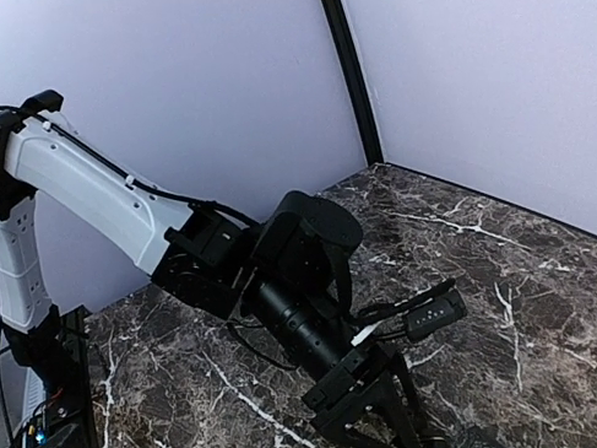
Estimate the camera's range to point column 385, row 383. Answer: 0.28 m
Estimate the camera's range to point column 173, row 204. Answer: 0.35 m
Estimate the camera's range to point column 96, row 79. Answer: 0.66 m
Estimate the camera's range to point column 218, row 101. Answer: 0.79 m
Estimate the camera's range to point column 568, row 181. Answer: 0.54 m
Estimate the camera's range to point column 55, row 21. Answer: 0.59 m
